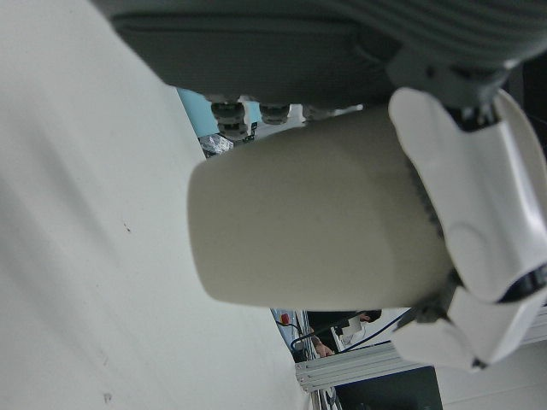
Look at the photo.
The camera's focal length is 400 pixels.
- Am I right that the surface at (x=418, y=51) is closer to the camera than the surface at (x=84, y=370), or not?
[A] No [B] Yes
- [B]
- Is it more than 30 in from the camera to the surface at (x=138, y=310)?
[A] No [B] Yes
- [A]
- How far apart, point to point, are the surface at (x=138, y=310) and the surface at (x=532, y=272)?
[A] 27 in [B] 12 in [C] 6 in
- [B]
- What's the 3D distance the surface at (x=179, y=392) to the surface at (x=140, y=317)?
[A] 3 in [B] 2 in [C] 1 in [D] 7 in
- [A]
